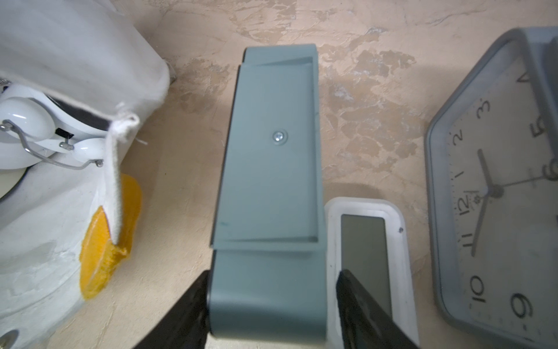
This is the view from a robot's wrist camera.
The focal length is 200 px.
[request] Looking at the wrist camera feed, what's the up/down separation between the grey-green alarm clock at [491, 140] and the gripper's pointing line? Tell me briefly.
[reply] Roughly 5.4 cm up.
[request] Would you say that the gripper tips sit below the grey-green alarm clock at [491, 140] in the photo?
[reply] Yes.
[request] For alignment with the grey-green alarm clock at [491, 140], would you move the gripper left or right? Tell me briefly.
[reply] Right, judging by the image.
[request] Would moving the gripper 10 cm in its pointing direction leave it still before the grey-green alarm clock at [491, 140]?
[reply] no
